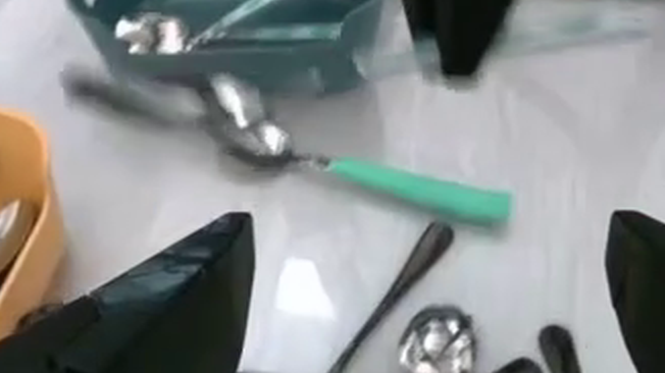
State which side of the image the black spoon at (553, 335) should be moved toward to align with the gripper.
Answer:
left
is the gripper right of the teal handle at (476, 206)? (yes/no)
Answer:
No
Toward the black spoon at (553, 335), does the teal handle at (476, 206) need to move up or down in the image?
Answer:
down
